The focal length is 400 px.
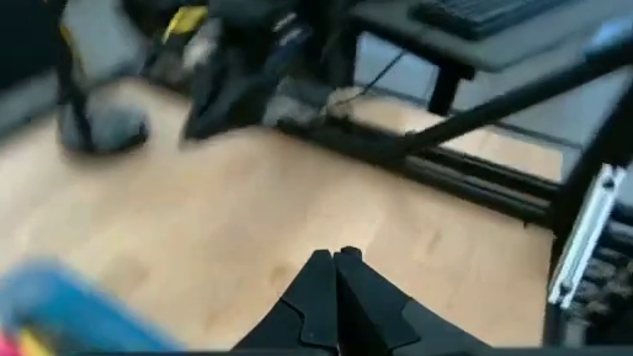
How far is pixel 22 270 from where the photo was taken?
369mm

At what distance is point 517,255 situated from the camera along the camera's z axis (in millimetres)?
454

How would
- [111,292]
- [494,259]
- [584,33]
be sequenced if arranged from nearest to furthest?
[111,292], [494,259], [584,33]

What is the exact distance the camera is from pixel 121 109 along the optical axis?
1.879 ft

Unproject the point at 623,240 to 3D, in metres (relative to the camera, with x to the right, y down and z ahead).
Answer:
(0.331, 0.068, 0.447)

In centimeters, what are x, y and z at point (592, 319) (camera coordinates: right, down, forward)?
(28.4, 14.6, 42.1)

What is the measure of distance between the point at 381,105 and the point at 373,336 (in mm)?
612

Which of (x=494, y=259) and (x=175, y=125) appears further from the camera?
(x=175, y=125)

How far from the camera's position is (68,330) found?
1.132 feet

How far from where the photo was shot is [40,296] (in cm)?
36.4

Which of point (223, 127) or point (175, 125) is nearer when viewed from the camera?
point (223, 127)

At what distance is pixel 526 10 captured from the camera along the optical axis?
0.797 meters

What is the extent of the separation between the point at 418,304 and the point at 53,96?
2.347ft

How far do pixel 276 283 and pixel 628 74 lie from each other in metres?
0.373

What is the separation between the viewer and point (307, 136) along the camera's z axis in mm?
586

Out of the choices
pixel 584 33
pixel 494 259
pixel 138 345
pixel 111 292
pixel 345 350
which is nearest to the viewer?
pixel 345 350

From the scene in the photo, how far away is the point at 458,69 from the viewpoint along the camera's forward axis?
72.3cm

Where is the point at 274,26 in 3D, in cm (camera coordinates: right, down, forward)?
(-3.7, -13.0, 34.4)

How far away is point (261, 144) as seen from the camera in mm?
577

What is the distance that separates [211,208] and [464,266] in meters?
0.296

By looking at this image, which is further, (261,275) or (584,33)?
(584,33)

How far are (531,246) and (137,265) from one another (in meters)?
0.437

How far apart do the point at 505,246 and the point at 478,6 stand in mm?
520
